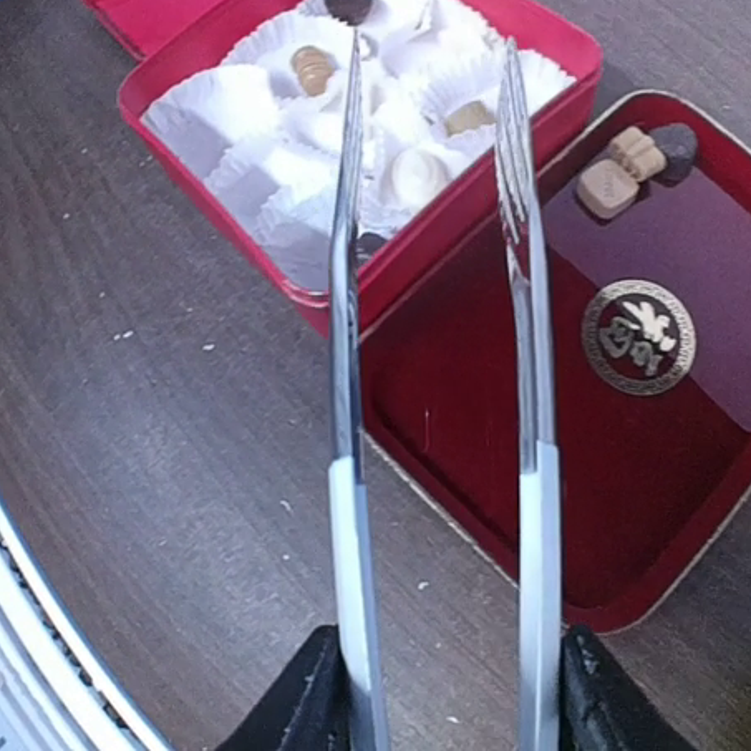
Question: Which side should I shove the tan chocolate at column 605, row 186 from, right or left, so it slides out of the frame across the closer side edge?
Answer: left

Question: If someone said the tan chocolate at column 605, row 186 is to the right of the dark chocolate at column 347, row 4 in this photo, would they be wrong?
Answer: no

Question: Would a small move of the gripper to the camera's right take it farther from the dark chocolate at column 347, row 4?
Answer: yes

